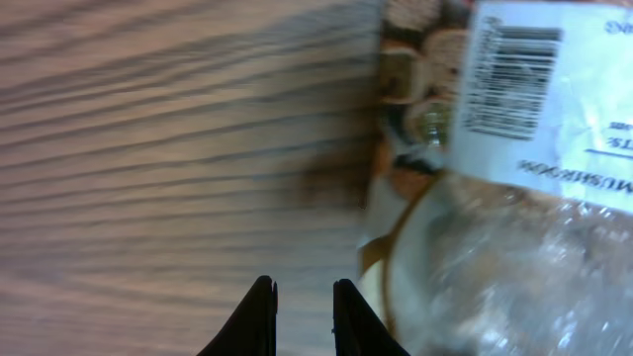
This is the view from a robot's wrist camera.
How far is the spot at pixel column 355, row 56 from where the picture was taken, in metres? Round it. 0.11 metres
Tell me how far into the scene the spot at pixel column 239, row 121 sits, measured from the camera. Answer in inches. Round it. 5 inches
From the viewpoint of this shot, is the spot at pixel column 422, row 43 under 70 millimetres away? Nope
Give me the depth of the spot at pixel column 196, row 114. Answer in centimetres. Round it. 12 centimetres
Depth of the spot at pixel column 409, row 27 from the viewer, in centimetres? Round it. 10 centimetres
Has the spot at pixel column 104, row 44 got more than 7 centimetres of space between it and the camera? Yep
